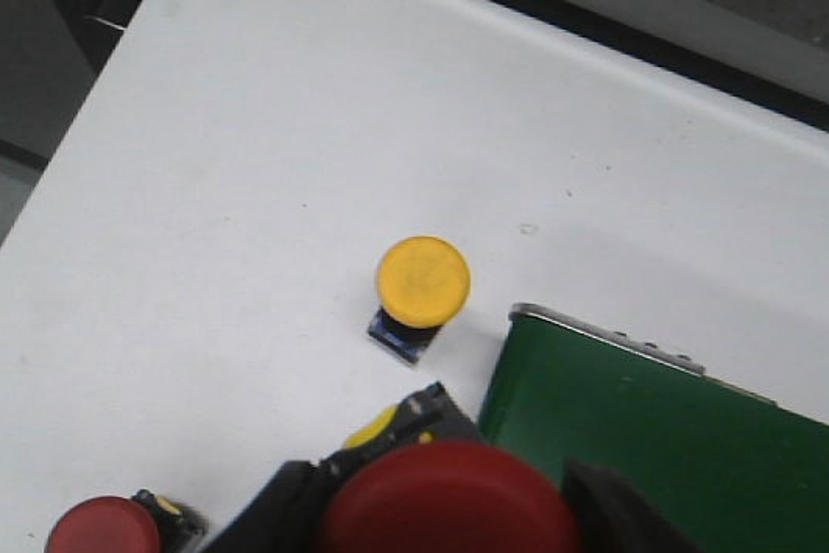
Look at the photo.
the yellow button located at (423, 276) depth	0.305 meters
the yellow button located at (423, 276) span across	0.037 meters
